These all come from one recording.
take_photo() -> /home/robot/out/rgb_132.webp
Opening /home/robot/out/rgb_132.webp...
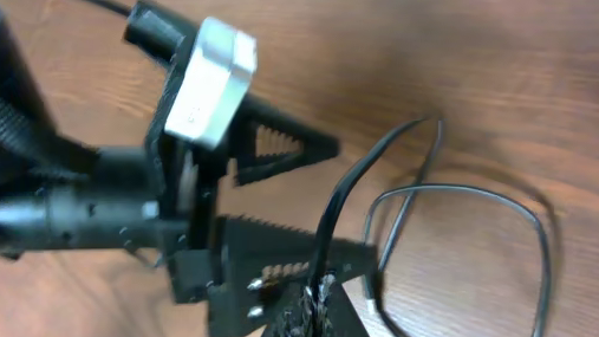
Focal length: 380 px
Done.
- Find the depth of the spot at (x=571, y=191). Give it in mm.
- 272 millimeters
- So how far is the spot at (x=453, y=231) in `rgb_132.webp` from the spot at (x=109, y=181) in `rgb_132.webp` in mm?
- 250 millimeters
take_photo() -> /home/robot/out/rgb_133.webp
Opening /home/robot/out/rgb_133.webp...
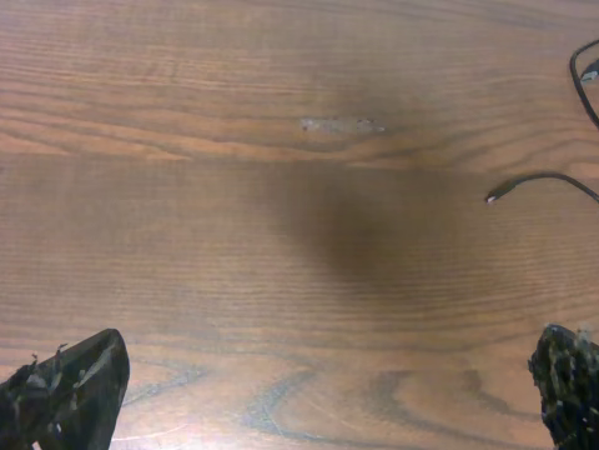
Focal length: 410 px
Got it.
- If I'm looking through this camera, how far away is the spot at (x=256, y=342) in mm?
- 324 millimeters
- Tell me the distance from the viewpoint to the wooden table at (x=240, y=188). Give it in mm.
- 367 millimeters
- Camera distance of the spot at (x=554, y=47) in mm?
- 441 millimeters
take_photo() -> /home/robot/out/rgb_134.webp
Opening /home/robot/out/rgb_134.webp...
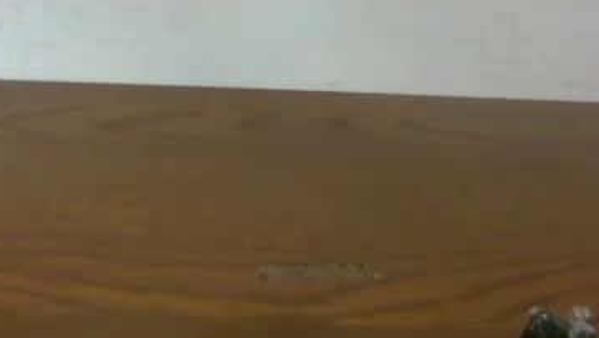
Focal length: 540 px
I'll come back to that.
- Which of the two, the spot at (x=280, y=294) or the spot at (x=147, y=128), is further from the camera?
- the spot at (x=147, y=128)
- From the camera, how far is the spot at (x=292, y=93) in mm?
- 614 millimeters
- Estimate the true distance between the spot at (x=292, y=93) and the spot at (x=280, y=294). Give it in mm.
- 320 millimeters
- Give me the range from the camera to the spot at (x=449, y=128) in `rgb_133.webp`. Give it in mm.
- 398 millimeters
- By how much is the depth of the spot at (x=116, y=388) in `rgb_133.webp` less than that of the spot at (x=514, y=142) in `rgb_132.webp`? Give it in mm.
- 207 millimeters
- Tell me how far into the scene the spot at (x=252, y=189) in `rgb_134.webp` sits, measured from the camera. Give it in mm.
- 439 millimeters
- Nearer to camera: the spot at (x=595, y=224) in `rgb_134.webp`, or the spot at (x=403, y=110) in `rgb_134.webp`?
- the spot at (x=595, y=224) in `rgb_134.webp`
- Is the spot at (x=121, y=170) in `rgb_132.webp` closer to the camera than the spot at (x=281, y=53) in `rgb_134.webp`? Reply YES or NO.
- YES
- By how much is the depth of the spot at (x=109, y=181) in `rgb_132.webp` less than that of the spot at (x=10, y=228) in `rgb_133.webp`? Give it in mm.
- 158 millimeters
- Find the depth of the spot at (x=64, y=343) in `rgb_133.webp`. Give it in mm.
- 319 millimeters
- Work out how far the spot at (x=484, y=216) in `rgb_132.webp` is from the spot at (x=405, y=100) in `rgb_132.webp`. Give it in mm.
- 125 millimeters
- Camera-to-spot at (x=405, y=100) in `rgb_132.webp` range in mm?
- 356 millimeters
